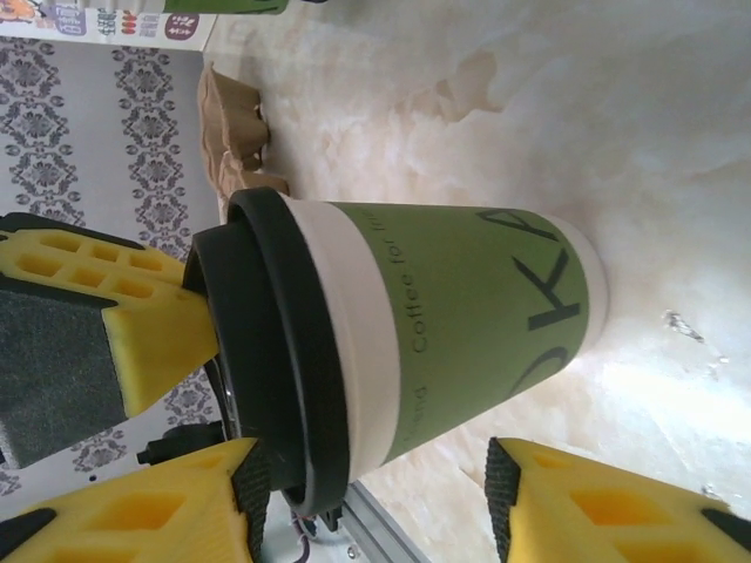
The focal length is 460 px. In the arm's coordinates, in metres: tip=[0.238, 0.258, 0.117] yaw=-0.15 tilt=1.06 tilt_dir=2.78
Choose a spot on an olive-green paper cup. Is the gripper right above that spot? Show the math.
Olive-green paper cup: pixel (469, 317)
Spot straight below the gripper: (671, 353)
Error right in the image ~ -0.014 m
Error up in the image ~ 0.020 m
Image right, in the arm's axes = (cos(yaw), sin(yaw)) = (cos(-0.15), sin(-0.15)) = (0.989, -0.149)
Image up, in the arm's axes = (-sin(yaw), cos(yaw)) = (0.149, 0.989)
Move = error right * image right + error up * image up = -0.014 * (0.989, -0.149) + 0.020 * (0.149, 0.989) = (-0.011, 0.022) m
New position = tip + move = (0.238, 0.258) + (-0.011, 0.022) = (0.227, 0.280) m
Distance to move = sqrt((-0.011)**2 + 0.022**2) = 0.025 m
Lined up (within 0.02 m)? 0.025 >= 0.02, so no
